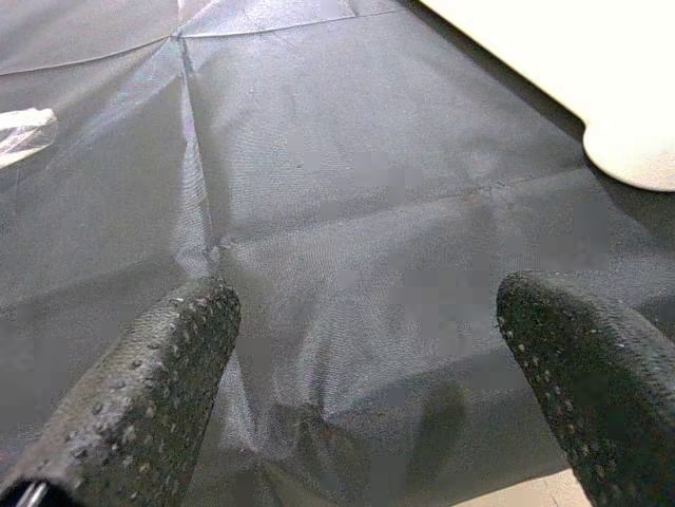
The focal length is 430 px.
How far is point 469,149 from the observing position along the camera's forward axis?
0.218m

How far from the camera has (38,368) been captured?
16.9cm

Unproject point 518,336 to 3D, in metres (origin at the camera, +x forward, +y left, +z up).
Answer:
(0.094, -0.039, -0.019)

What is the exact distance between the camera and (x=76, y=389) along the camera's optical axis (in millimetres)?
62

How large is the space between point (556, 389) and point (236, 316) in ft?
0.229

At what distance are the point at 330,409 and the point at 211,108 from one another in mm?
193

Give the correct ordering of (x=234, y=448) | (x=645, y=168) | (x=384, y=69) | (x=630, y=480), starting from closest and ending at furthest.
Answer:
(x=630, y=480) → (x=234, y=448) → (x=645, y=168) → (x=384, y=69)

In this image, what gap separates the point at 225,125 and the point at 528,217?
0.562ft

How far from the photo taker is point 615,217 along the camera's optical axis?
0.610ft

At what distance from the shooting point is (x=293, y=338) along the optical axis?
16.5 centimetres

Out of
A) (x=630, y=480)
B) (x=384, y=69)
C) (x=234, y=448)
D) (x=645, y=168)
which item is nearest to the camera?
(x=630, y=480)

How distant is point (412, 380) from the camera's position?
15.3 centimetres

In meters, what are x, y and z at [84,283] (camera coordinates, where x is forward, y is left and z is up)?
(0.190, 0.114, -0.016)

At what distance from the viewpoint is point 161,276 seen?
189 mm

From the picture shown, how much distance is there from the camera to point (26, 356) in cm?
17.3

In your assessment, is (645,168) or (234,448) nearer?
(234,448)

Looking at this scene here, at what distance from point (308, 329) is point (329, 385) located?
0.024 meters

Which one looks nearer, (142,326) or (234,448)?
(142,326)

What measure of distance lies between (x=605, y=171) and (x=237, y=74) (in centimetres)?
22.0

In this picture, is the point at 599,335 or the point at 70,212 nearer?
the point at 599,335

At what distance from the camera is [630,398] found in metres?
0.062

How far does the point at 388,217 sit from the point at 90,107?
0.673ft

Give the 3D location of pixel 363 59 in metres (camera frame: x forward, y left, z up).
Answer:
(0.274, -0.015, 0.122)
